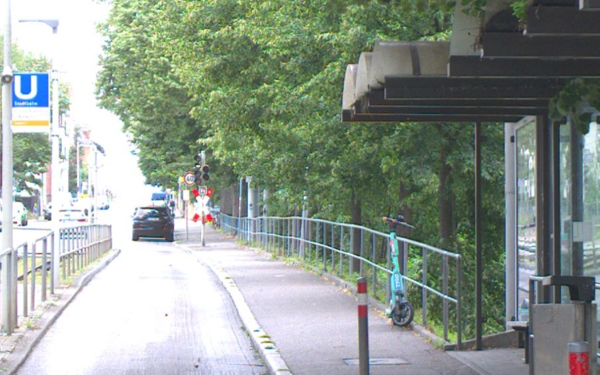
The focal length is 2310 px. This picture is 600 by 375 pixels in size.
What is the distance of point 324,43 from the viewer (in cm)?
3096

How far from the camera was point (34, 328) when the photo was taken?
25.2 meters

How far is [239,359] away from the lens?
22.9 m

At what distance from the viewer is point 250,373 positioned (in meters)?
21.4

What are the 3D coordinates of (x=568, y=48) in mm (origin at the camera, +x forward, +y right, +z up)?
(12441, 1429, 732)

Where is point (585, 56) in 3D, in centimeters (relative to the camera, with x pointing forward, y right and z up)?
(1244, 152, 69)

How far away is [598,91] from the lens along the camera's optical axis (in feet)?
52.5

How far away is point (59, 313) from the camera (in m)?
28.4

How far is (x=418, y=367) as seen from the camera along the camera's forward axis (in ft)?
68.8

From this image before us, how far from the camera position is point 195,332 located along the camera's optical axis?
26.0 metres

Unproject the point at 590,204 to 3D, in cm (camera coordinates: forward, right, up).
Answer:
(1805, 224, -13)

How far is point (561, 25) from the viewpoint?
36.0ft
